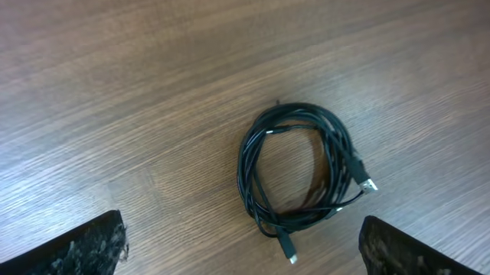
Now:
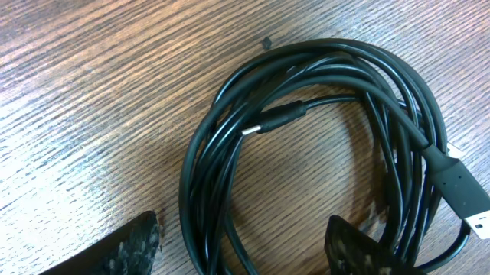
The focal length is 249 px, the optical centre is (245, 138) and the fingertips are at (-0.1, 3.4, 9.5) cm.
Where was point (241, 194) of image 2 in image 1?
[261, 163]
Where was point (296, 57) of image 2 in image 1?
[289, 108]
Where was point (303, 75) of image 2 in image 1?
[291, 114]
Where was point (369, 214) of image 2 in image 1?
[320, 186]
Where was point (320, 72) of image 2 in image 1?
[298, 114]
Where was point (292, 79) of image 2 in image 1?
[286, 115]
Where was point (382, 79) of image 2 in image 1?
[325, 121]
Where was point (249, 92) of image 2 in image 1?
[269, 119]
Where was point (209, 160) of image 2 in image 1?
[251, 143]
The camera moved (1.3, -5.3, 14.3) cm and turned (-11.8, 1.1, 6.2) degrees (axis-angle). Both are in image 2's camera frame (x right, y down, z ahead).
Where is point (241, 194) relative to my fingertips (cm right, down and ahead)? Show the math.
In image 1: (261, 163)
Lens distortion: small
Without the rotation = (261, 163) rotated by (11.8, -1.1, -6.2) degrees = (256, 110)
Shift in y = 110 − 194 = -84 px
Pixels from centre = 110 − 138 = -28 px
Depth = (focal length × move down − pixels from centre × move ahead) / shift = (249 × (-5.3) − (-28) × 14.3) / (-84) = (-1319.7 − (-400.4)) / (-84) = -919.3 / (-84) = 10.9 cm
Right of the camera = (x − centre x) × depth / focal length = (241 − 245) × 10.9 / 249 = -0.2 cm
Down from the camera = (y − centre y) × depth / focal length = (194 − 138) × 10.9 / 249 = 2.5 cm
Offset = (right, down, depth) − fingertips = (-0.2, 2.5, 10.9) − (-0.1, 3.4, 9.5) = (-0.1, -0.9, 1.4) cm
Is that point where the fingertips would close? no
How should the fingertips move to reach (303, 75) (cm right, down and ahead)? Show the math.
In image 1: (291, 114)
Lens distortion: small
Without the rotation = (291, 114) rotated by (11.8, -1.1, -6.2) degrees = (282, 56)
Shift in x = 282 − 303 = -21 px
Pixels from centre = 282 − 245 = 37 px
Depth = (focal length × move right − pixels from centre × move ahead) / shift = (249 × 1.3 − 37 × 14.3) / (-21) = (323.7 − 529.1) / (-21) = -205.4 / (-21) = 9.8 cm
Right of the camera = (x − centre x) × depth / focal length = (303 − 245) × 9.8 / 249 = 2.3 cm
Down from the camera = (y − centre y) × depth / focal length = (75 − 138) × 9.8 / 249 = -2.5 cm
Offset = (right, down, depth) − fingertips = (2.3, -2.5, 9.8) − (-0.1, 3.4, 9.5) = (2.4, -5.9, 0.3) cm
Is that point where the fingertips would close? no
